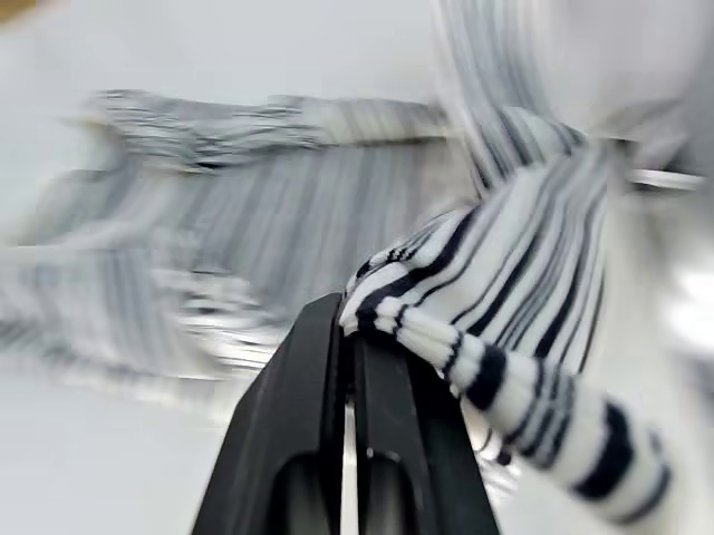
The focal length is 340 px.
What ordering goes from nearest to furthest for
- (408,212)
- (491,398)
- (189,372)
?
(491,398)
(189,372)
(408,212)

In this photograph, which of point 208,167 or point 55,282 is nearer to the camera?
point 55,282

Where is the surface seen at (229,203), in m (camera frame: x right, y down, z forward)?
(-0.089, -0.057, 0.230)

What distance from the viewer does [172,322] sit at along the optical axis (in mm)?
161

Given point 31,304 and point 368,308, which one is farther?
point 31,304

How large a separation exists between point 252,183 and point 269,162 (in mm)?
24

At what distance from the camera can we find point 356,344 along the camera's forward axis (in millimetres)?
65

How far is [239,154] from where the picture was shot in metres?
0.254

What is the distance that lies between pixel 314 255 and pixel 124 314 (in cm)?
9.9

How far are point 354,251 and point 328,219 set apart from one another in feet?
0.107

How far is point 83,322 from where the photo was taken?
0.537 feet

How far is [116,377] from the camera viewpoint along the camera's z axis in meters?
0.155

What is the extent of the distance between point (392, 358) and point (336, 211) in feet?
0.566

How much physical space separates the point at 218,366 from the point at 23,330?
105 millimetres

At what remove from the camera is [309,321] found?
0.225 feet

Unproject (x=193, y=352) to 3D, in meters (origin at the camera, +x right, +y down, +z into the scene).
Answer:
(-0.076, 0.030, 0.155)

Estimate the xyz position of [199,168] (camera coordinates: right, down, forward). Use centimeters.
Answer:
(-12.0, -8.9, 25.2)

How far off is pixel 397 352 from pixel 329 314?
0.054 ft

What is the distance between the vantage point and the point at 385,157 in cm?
24.5

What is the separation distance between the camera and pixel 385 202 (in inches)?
8.81

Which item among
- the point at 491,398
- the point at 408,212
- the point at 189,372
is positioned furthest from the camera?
the point at 408,212

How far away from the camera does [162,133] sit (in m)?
0.261

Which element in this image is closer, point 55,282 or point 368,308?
point 368,308
